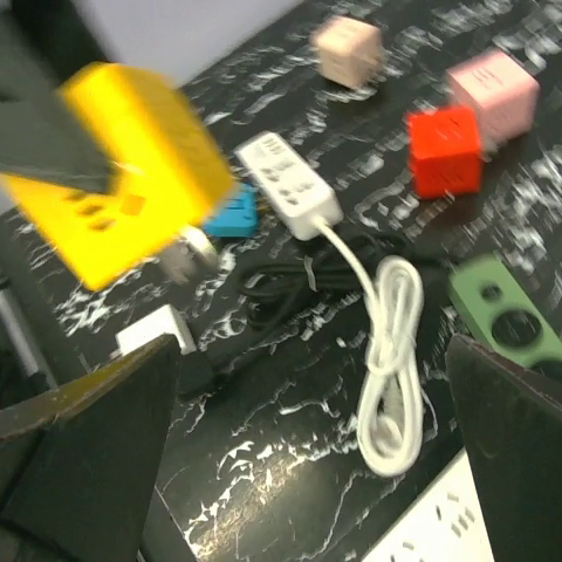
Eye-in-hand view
Placing cropped thumbnails of the cube at pixel (492,84) and the yellow plug at pixel (171,178) side by side in their original left-to-right order, which would be at the left end, the yellow plug at pixel (171,178) or the cube at pixel (492,84)?
the yellow plug
If a crop box centered on the yellow plug at pixel (171,178) were slid until it was centered on the cube at pixel (492,84), would it slide left or right?
right
If this photo were printed on thin paper and viewed from the front, which side would the green power strip at pixel (502,319) be on, right or left?
right
In a re-render with exponential distance fog, which would show stronger contrast, the green power strip at pixel (502,319) or the yellow plug at pixel (171,178)?
the yellow plug
